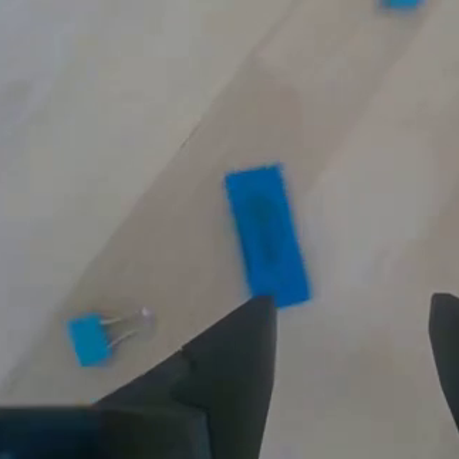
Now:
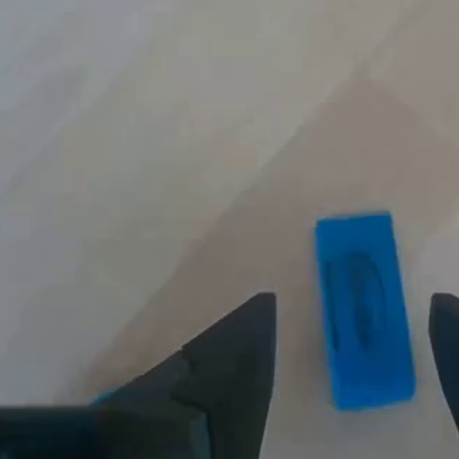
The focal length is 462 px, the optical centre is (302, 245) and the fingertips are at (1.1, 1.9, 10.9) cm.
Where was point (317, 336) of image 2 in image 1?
[234, 260]
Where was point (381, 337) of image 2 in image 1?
[281, 256]
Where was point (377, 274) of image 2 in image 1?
[274, 210]
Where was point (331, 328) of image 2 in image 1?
[244, 254]
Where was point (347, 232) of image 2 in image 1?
[248, 182]
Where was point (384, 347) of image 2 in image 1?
[284, 263]
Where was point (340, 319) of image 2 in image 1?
[250, 246]
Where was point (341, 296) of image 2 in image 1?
[247, 228]
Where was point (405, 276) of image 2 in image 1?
[294, 211]
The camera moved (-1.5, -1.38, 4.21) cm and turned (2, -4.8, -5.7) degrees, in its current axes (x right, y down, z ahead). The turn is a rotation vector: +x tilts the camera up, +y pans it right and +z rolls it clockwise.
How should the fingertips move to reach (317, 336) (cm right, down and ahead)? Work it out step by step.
In image 1: (234, 260)
Lens distortion: small
Without the rotation = (234, 260) rotated by (-2, 4.8, 5.7) degrees = (271, 271)
Disparity in y = 271 - 336 = -65 px
Pixels from centre = 271 - 245 = 26 px
Depth = (focal length * move down - pixels from centre * move ahead) / disparity = (462 * (-1.38) - 26 * 4.21) / (-65) = (-637.56 - 109.46) / (-65) = -747.02 / (-65) = 11.5 cm
Right of the camera = (x - centre x) * depth / focal length = (317 - 302) * 11.5 / 462 = 0.4 cm
Down from the camera = (y - centre y) * depth / focal length = (336 - 245) * 11.5 / 462 = 2.3 cm
Offset = (right, down, depth) - fingertips = (0.4, 2.3, 11.5) - (1.1, 1.9, 10.9) = (-0.7, 0.4, 0.6) cm
If I closed now, would that point be between the fingertips? yes
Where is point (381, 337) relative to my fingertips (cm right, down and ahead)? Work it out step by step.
In image 1: (281, 256)
Lens distortion: small
Without the rotation = (281, 256) rotated by (-2, 4.8, 5.7) degrees = (318, 272)
Disparity in y = 272 - 337 = -65 px
Pixels from centre = 272 - 245 = 27 px
Depth = (focal length * move down - pixels from centre * move ahead) / disparity = (462 * (-1.38) - 27 * 4.21) / (-65) = (-637.56 - 113.67) / (-65) = -751.23 / (-65) = 11.6 cm
Right of the camera = (x - centre x) * depth / focal length = (381 - 302) * 11.6 / 462 = 2.0 cm
Down from the camera = (y - centre y) * depth / focal length = (337 - 245) * 11.6 / 462 = 2.3 cm
Offset = (right, down, depth) - fingertips = (2.0, 2.3, 11.6) - (1.1, 1.9, 10.9) = (0.9, 0.4, 0.7) cm
If I closed now, would that point be between the fingertips? yes
